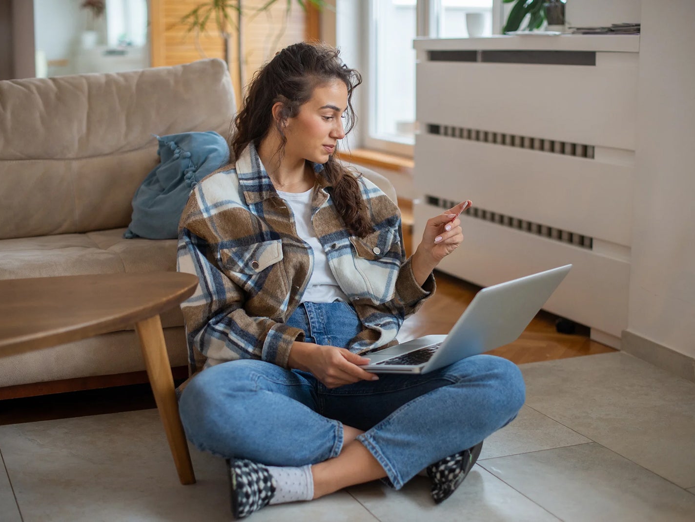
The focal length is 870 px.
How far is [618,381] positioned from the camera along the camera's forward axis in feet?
7.68

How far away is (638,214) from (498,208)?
75cm

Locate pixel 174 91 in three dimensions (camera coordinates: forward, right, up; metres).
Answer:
(2.60, -0.51, 0.50)

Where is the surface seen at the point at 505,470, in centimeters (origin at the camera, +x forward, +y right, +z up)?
(178, 32, -43)

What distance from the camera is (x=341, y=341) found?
5.79 feet

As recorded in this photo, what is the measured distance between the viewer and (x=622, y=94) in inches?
99.7

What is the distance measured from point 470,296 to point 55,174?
1.60 meters

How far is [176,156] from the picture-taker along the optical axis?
2363 mm

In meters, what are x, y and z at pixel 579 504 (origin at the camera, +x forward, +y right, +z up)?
(1.63, 0.43, -0.45)

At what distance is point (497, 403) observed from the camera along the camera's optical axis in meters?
1.59

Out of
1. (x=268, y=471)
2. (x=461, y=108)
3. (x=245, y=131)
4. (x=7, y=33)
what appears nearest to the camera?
(x=268, y=471)

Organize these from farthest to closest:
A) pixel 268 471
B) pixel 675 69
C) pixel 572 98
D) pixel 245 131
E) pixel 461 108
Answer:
pixel 461 108 > pixel 572 98 > pixel 675 69 > pixel 245 131 > pixel 268 471

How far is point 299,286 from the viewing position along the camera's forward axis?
1.75 meters

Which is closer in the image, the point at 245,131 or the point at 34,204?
the point at 245,131

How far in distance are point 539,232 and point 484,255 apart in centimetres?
33

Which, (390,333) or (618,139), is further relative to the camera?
(618,139)

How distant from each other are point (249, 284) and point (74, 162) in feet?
3.30

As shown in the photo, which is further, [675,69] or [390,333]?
[675,69]

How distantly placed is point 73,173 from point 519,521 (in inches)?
62.0

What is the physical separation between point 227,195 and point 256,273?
0.17 meters

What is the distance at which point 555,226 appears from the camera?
113 inches

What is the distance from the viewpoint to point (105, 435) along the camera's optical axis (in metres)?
1.98

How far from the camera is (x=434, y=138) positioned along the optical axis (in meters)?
3.55
